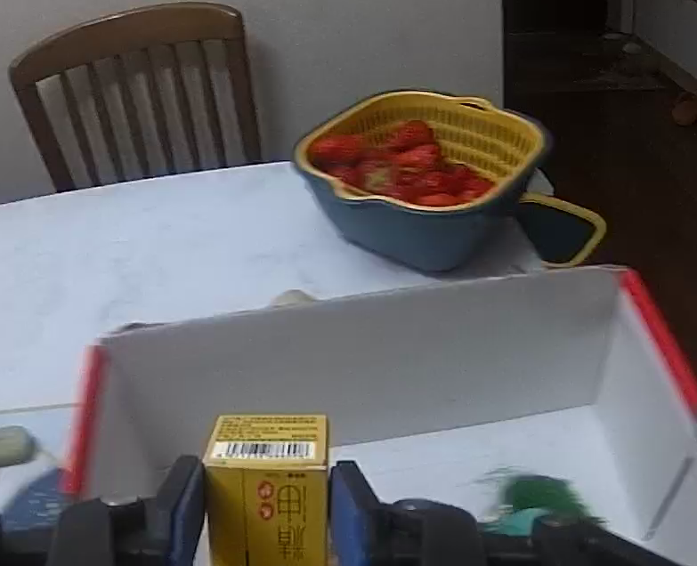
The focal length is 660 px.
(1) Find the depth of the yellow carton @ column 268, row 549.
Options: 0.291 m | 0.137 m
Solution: 0.137 m
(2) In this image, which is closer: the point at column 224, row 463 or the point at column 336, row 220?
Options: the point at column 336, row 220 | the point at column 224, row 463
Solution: the point at column 224, row 463
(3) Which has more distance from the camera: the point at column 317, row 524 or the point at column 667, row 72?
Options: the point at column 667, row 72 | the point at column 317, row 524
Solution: the point at column 667, row 72
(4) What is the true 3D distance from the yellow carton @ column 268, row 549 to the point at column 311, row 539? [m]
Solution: 0.010 m
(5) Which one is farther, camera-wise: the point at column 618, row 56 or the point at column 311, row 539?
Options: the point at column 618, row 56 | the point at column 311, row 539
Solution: the point at column 618, row 56
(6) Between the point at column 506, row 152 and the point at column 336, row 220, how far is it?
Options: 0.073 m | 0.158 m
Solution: 0.158 m
